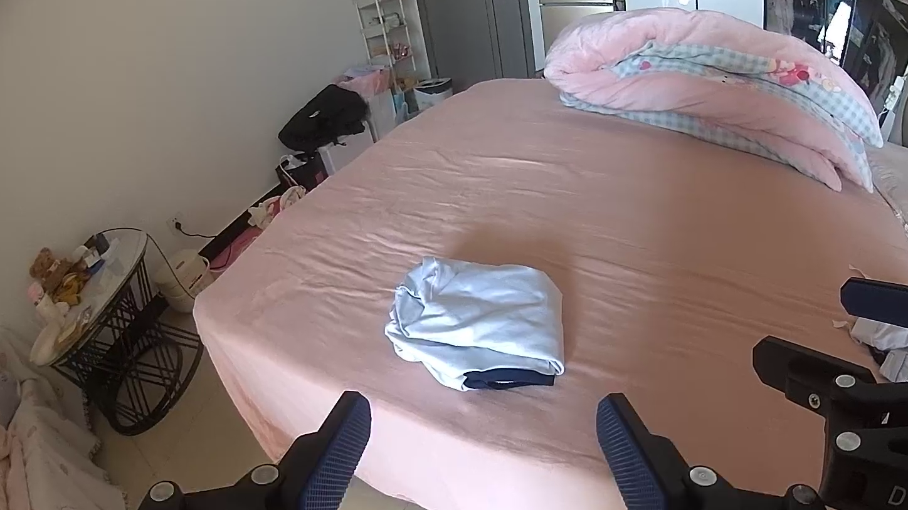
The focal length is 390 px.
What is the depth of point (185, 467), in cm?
80.0
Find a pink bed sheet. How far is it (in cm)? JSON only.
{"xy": [680, 249], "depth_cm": 54.0}
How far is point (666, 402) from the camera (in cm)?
36.4
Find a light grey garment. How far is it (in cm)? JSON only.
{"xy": [457, 316], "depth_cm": 40.3}
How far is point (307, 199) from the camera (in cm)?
80.6
